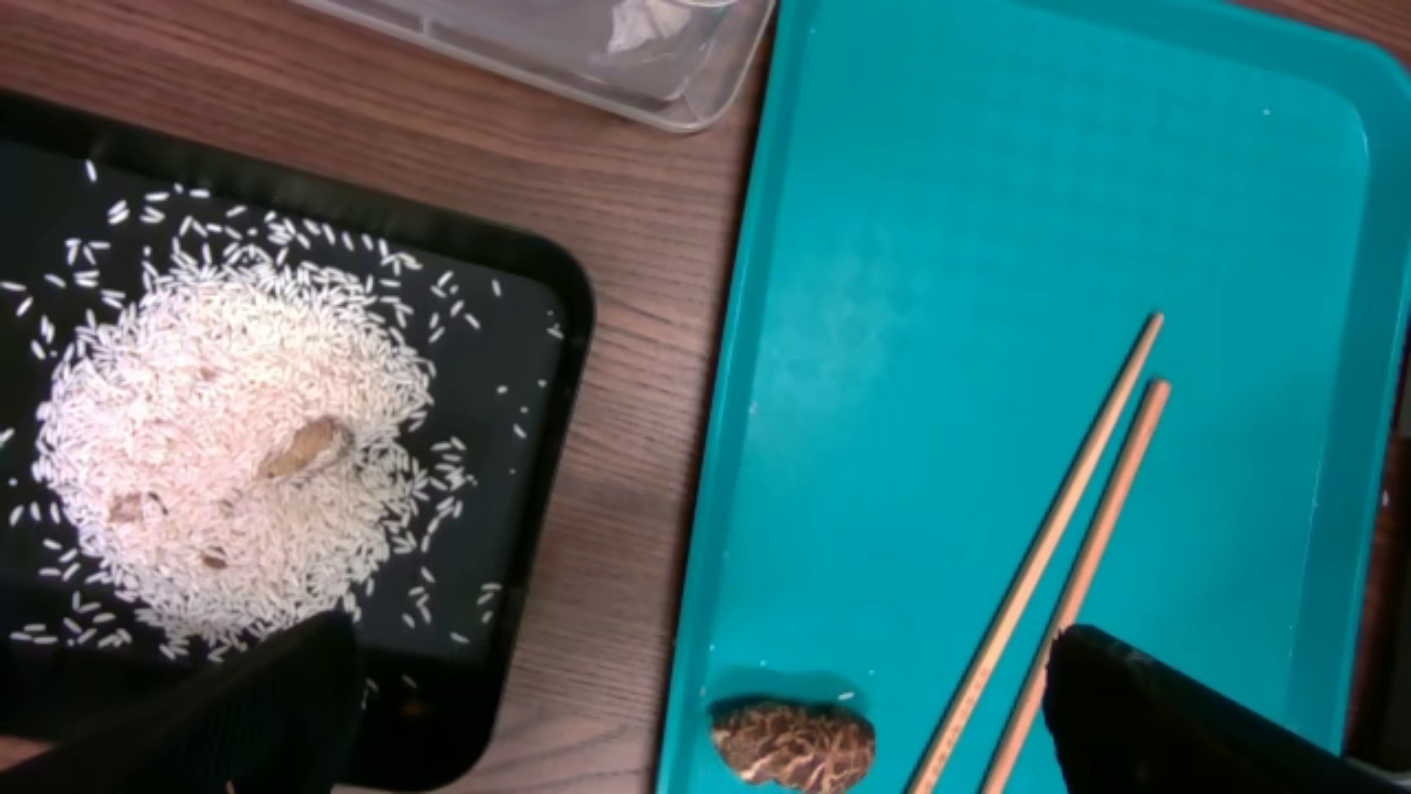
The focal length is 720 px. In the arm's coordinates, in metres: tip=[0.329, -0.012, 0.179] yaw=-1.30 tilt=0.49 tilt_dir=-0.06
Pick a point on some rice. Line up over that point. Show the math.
Rice: at (252, 351)
Going straight down, the gripper lands at: (622, 487)
Error right in the image ~ -0.129 m
Error up in the image ~ 0.049 m
Image right, in the arm's axes = (cos(yaw), sin(yaw)) = (cos(-1.30), sin(-1.30)) = (0.267, -0.964)
Image up, in the arm's axes = (-sin(yaw), cos(yaw)) = (0.964, 0.267)
Move = error right * image right + error up * image up = -0.129 * (0.267, -0.964) + 0.049 * (0.964, 0.267) = (0.013, 0.137) m
Goal = tip + move = (0.329, -0.012) + (0.013, 0.137) = (0.342, 0.125) m
Distance to move = sqrt(0.013**2 + 0.137**2) = 0.138 m
Lined up already (within 0.02 m)? 0.138 >= 0.02, so no
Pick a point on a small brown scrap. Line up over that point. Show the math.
Small brown scrap: at (790, 746)
Going straight down, the gripper lands at: (622, 487)
Error right in the image ~ 0.060 m
Error up in the image ~ -0.093 m
Image right, in the arm's axes = (cos(yaw), sin(yaw)) = (cos(-1.30), sin(-1.30)) = (0.267, -0.964)
Image up, in the arm's axes = (-sin(yaw), cos(yaw)) = (0.964, 0.267)
Move = error right * image right + error up * image up = 0.060 * (0.267, -0.964) + (-0.093) * (0.964, 0.267) = (-0.074, -0.083) m
Goal = tip + move = (0.329, -0.012) + (-0.074, -0.083) = (0.255, -0.095) m
Distance to move = sqrt((-0.074)**2 + (-0.083)**2) = 0.111 m
Lined up already (within 0.02 m)? 0.111 >= 0.02, so no
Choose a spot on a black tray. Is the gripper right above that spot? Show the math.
Black tray: at (67, 684)
Going straight down, the gripper lands at: (622, 487)
Error right in the image ~ -0.188 m
Error up in the image ~ -0.065 m
Image right, in the arm's axes = (cos(yaw), sin(yaw)) = (cos(-1.30), sin(-1.30)) = (0.267, -0.964)
Image up, in the arm's axes = (-sin(yaw), cos(yaw)) = (0.964, 0.267)
Move = error right * image right + error up * image up = -0.188 * (0.267, -0.964) + (-0.065) * (0.964, 0.267) = (-0.113, 0.164) m
Goal = tip + move = (0.329, -0.012) + (-0.113, 0.164) = (0.216, 0.152) m
Distance to move = sqrt((-0.113)**2 + 0.164**2) = 0.199 m
Lined up (within 0.02 m)? 0.199 >= 0.02, so no
